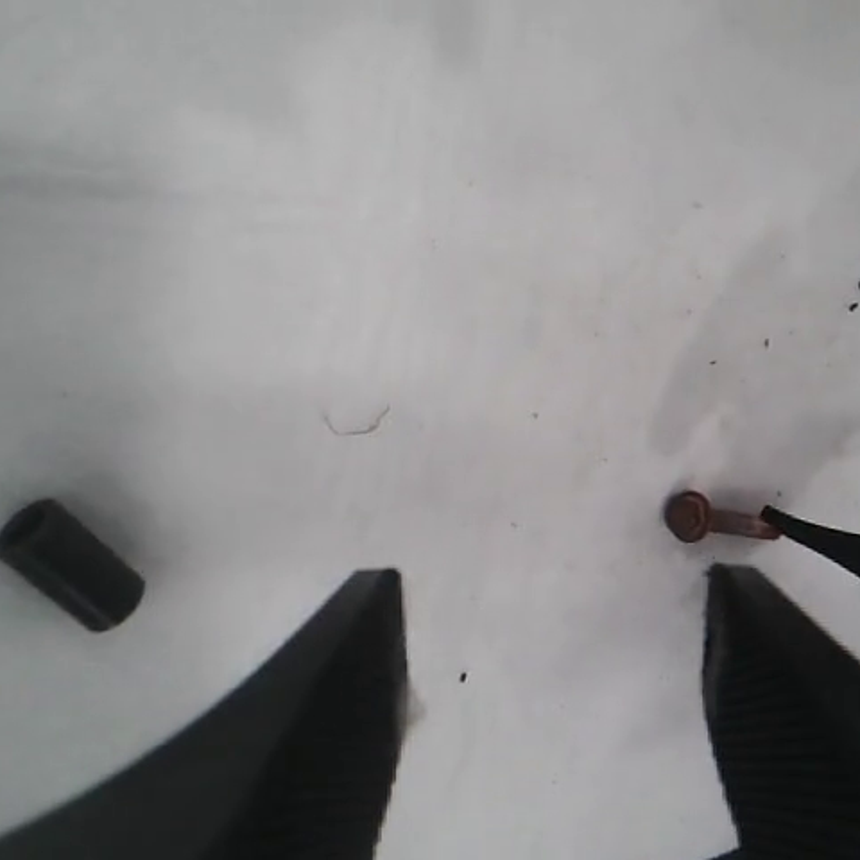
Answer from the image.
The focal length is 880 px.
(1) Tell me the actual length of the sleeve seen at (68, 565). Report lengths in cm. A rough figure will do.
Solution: Approximately 4 cm.
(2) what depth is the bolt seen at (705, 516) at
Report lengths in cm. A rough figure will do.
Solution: Close to 36 cm.
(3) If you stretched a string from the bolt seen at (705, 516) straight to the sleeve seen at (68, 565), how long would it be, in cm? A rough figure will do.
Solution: Somewhere around 23 cm.
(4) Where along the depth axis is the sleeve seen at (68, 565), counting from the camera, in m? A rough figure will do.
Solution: I'd estimate 0.23 m.
